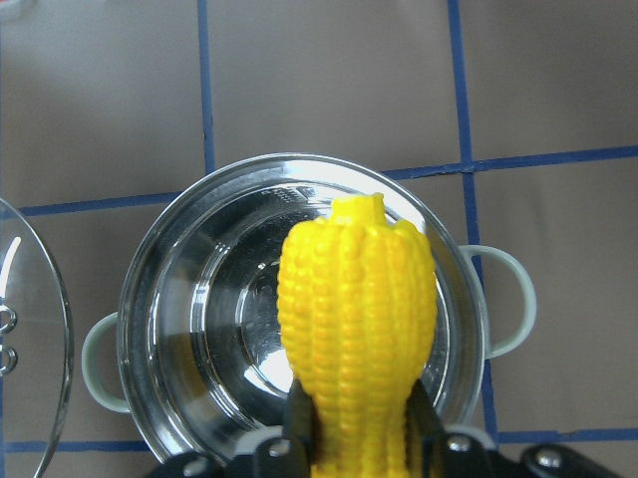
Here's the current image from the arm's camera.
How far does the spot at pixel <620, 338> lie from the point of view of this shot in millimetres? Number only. 388
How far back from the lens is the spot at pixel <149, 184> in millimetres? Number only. 459
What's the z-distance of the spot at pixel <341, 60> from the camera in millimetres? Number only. 439
